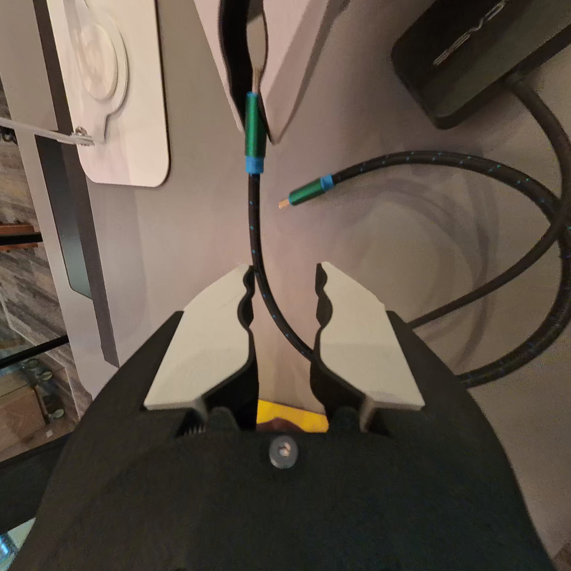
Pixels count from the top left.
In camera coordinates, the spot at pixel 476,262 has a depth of 15.8 cm.
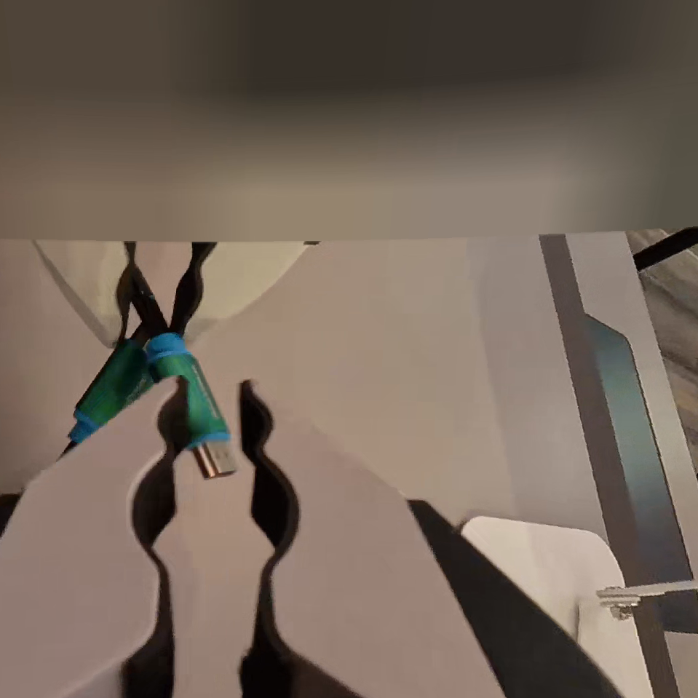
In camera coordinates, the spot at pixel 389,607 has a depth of 7.5 cm.
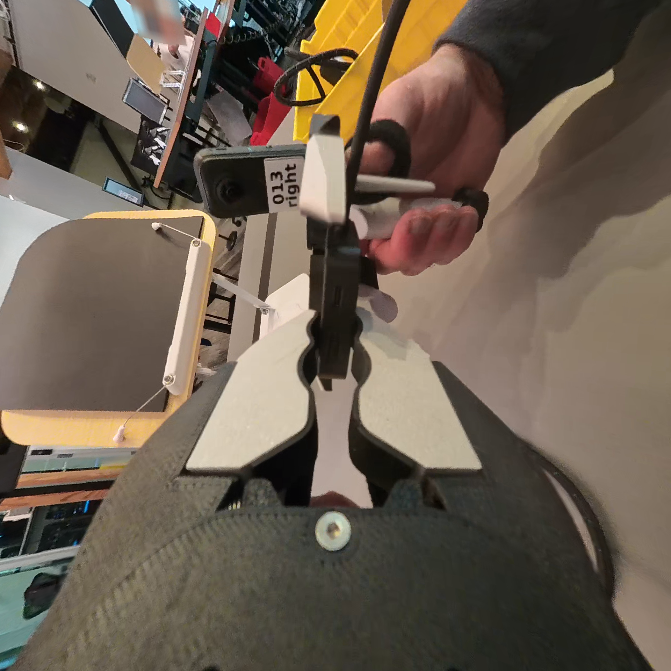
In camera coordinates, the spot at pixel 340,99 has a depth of 34.2 cm.
